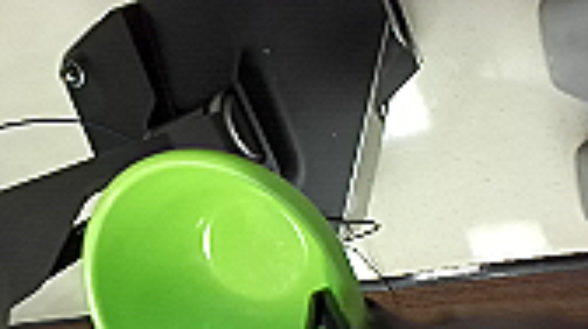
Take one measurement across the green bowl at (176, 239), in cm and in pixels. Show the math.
Physical size: about 12.2 cm
Edges: (85, 239), (337, 239)
Size in pixels = 337 - 85 = 252 px
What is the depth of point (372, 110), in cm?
45.4
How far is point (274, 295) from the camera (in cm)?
17.2
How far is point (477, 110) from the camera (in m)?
0.689
